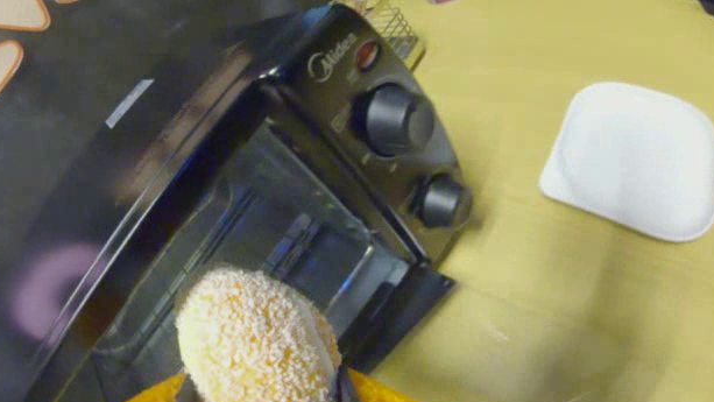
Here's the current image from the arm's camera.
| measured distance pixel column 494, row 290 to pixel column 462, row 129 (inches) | 6.7 |
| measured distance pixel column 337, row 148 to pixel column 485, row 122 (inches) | 8.6 |
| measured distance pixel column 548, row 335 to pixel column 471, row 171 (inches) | 6.2 |
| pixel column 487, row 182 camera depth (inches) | 11.5 |
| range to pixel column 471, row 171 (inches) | 12.0 |
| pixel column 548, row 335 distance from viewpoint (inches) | 8.0 |
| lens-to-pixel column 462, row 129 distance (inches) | 13.2 |
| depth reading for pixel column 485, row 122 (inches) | 12.9 |
